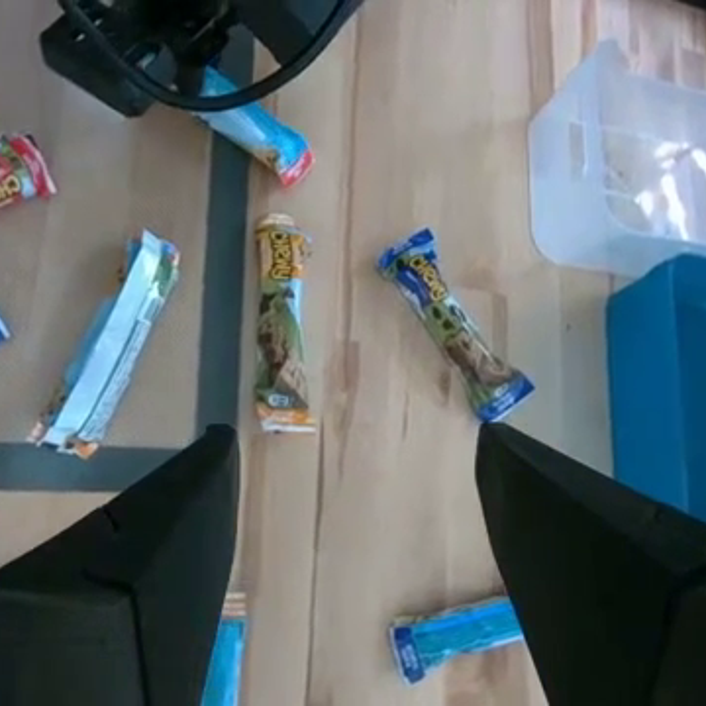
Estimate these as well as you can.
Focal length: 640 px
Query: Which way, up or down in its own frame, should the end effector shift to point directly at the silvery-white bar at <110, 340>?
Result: down
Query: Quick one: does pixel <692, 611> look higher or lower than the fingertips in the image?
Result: lower
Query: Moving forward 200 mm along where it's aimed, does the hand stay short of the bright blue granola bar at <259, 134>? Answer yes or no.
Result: yes
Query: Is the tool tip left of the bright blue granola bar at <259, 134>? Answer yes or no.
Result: no
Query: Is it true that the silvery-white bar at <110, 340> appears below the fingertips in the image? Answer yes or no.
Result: no
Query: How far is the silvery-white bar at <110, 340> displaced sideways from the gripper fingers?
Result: left: 11.8 cm
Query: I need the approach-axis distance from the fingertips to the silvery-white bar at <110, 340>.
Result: ~22.6 cm
